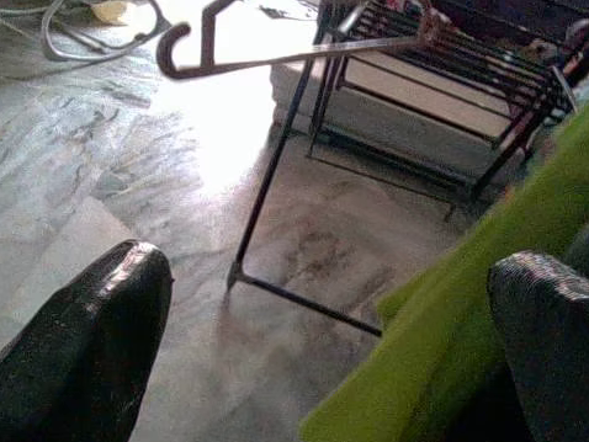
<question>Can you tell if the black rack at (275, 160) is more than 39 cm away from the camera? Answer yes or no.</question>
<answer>Yes</answer>
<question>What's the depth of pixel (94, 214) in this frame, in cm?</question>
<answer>106.9</answer>
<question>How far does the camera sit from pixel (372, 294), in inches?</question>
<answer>43.9</answer>
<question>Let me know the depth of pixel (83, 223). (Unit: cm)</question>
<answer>104.0</answer>
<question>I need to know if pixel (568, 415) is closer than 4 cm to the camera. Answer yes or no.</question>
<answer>No</answer>
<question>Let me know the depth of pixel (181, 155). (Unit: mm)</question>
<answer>1338</answer>
